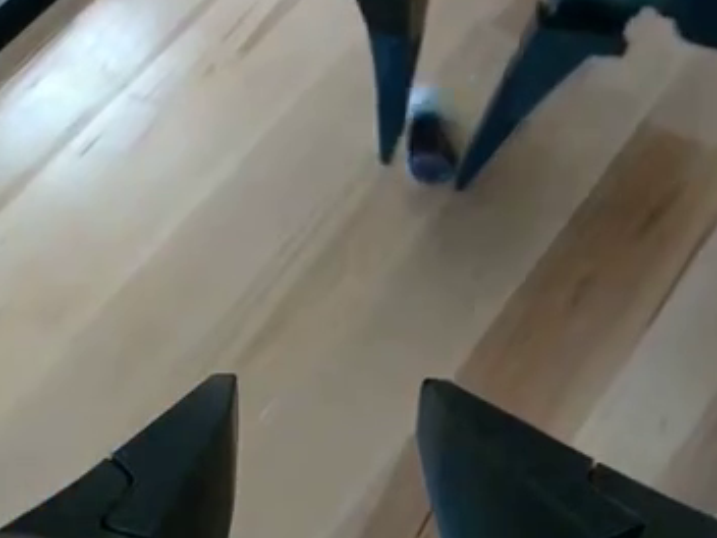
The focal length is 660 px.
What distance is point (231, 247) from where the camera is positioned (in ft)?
0.924

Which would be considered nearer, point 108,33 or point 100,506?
point 100,506

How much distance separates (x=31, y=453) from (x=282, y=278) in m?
0.122

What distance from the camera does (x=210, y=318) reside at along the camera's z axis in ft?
0.870

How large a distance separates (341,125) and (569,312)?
0.430 feet

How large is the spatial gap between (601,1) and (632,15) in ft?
0.037

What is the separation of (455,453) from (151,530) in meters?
0.047

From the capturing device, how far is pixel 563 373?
239mm

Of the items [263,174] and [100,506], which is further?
[263,174]

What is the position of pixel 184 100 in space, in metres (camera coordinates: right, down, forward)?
(-0.088, -0.085, 0.329)

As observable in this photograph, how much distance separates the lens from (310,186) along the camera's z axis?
0.292 meters

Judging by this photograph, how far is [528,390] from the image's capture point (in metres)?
0.238

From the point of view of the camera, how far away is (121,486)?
2.53 inches

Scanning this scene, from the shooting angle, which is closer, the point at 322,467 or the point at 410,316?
the point at 322,467

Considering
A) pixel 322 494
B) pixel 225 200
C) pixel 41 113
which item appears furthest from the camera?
pixel 41 113

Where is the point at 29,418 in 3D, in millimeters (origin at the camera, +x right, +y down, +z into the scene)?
(-134, 61, 252)

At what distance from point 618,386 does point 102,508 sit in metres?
0.209

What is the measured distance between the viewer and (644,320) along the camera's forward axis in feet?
0.805

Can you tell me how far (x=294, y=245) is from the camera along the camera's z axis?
0.913ft

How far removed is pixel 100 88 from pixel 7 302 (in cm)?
12.9

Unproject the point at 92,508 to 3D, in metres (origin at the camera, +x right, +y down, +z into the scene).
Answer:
(-0.025, 0.023, 0.059)

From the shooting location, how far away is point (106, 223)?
0.973 ft

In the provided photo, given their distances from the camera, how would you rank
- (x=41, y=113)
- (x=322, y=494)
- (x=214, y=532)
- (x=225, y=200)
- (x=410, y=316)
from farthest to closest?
1. (x=41, y=113)
2. (x=225, y=200)
3. (x=410, y=316)
4. (x=322, y=494)
5. (x=214, y=532)
